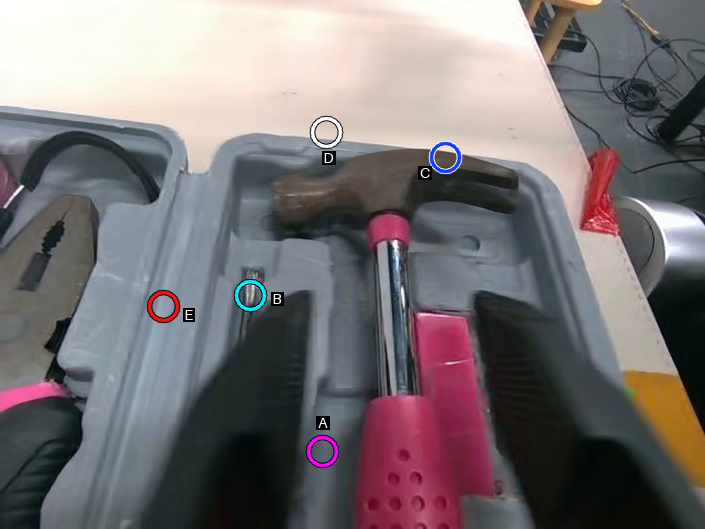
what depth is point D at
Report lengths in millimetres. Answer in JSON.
{"estimate_mm": 182}
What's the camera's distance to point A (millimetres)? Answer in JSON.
{"estimate_mm": 105}
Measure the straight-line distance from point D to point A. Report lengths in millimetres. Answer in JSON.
{"estimate_mm": 127}
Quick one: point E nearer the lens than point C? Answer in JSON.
{"estimate": true}
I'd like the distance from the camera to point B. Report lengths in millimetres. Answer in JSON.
{"estimate_mm": 124}
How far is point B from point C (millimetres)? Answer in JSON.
{"estimate_mm": 76}
